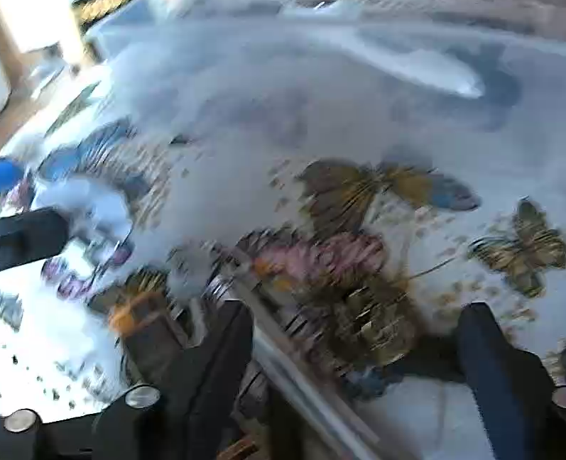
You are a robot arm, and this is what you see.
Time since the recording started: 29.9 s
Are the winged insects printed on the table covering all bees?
No, the winged insects printed on the covering include butterflies.
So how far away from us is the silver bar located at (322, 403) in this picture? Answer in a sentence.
Along the camera's viewing axis, the silver bar located at (322, 403) is 124 millimeters out.
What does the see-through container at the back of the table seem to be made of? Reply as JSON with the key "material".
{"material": "plastic"}
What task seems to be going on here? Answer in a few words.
Picking up objects from a table
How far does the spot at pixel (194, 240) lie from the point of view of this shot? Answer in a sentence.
Looking through the camera, the spot at pixel (194, 240) is about 193 millimeters away.
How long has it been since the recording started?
It has been 29.9 s since the recording started.
